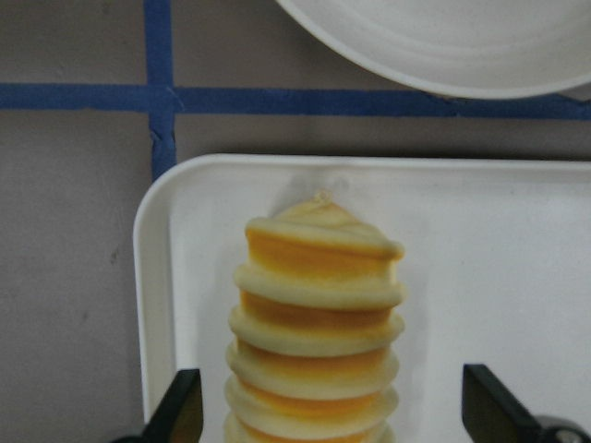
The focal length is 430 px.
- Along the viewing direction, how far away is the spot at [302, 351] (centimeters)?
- Approximately 14.3 centimeters
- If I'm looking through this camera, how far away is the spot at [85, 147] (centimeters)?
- Approximately 17.1 centimeters
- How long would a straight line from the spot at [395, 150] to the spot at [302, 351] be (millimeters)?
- Approximately 86 millimeters
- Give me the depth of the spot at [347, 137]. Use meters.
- Approximately 0.171 meters
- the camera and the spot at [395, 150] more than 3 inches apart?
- Yes
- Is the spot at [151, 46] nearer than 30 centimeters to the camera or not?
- Yes
